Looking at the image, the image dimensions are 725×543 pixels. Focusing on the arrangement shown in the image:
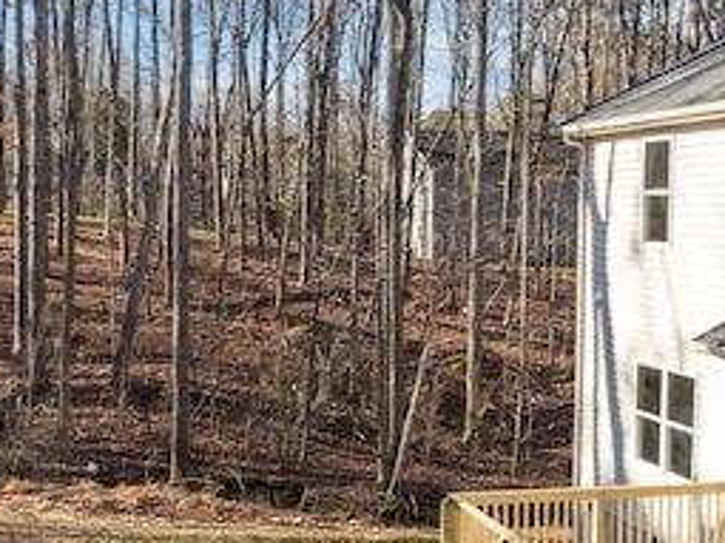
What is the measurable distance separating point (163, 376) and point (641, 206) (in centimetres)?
1334

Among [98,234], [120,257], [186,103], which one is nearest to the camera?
[186,103]

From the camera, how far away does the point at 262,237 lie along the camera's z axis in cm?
3511

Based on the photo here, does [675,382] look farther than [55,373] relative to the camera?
No

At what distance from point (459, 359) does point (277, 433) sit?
7.07m

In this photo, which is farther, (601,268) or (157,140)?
(157,140)

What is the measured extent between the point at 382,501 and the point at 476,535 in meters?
8.69

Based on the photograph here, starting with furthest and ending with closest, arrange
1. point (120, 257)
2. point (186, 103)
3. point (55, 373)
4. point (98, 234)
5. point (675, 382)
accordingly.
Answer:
1. point (98, 234)
2. point (120, 257)
3. point (55, 373)
4. point (186, 103)
5. point (675, 382)

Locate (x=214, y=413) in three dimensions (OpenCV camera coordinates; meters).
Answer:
(-2.92, 2.81, 21.66)

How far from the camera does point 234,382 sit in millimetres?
23357

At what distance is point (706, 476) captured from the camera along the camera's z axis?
10.8 m

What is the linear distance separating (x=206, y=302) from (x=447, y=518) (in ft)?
61.2

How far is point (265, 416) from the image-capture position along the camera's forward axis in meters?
21.9

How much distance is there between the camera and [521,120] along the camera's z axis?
2661 centimetres

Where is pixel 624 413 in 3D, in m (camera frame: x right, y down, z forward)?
(2.92, 1.60, 12.46)

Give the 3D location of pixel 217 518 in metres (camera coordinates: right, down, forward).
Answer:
(-2.19, 3.73, 16.46)

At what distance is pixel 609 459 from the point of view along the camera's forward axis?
1267cm

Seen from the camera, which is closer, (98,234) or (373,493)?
(373,493)

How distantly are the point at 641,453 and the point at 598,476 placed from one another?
38.6 inches

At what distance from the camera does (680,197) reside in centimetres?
1159

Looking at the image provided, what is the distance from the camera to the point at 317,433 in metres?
21.7

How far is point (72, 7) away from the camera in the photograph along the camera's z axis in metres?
21.0

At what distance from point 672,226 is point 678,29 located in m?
20.4
